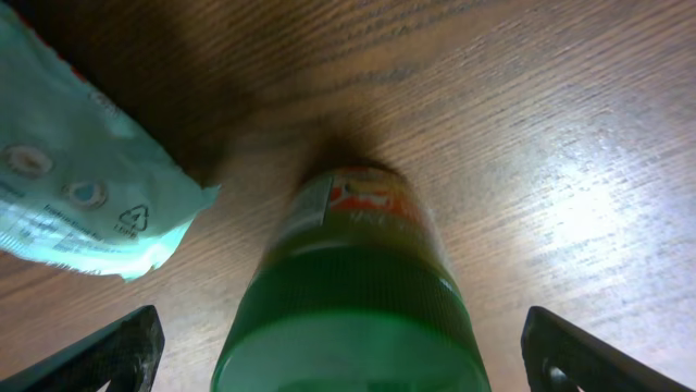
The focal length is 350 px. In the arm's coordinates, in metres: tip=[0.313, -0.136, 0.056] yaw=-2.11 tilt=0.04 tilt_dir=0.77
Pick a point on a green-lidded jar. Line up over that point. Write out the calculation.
Green-lidded jar: at (351, 325)
Spot straight below the gripper: (351, 213)
Error right in the picture: about 0.002 m
Error up in the picture: about 0.019 m (measured parallel to the ground, though from here the point appears below the landing spot)
Picture right, in the arm's axes = (cos(yaw), sin(yaw)) = (cos(-2.11), sin(-2.11)) = (-0.513, -0.858)
Picture up, in the arm's axes = (-sin(yaw), cos(yaw)) = (0.858, -0.513)
Move = error right * picture right + error up * picture up = 0.002 * (-0.513, -0.858) + 0.019 * (0.858, -0.513) = (0.015, -0.011) m
Goal = tip + move = (0.313, -0.136) + (0.015, -0.011) = (0.328, -0.147) m
Length of the move = sqrt(0.015^2 + (-0.011)^2) = 0.019 m
Already lined up (within 0.02 m)? 0.019 < 0.02, so yes
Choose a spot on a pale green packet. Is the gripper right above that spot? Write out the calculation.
Pale green packet: at (102, 201)
Spot straight below the gripper: (351, 213)
Error right in the picture: about -0.082 m
Error up in the picture: about 0.020 m
Picture right, in the arm's axes = (cos(yaw), sin(yaw)) = (cos(-2.11), sin(-2.11)) = (-0.513, -0.858)
Picture up, in the arm's axes = (-sin(yaw), cos(yaw)) = (0.858, -0.513)
Move = error right * picture right + error up * picture up = -0.082 * (-0.513, -0.858) + 0.020 * (0.858, -0.513) = (0.059, 0.060) m
Goal = tip + move = (0.313, -0.136) + (0.059, 0.060) = (0.372, -0.076) m
Length of the move = sqrt(0.059^2 + 0.060^2) = 0.084 m
Lined up (within 0.02 m)? 0.084 >= 0.02, so no
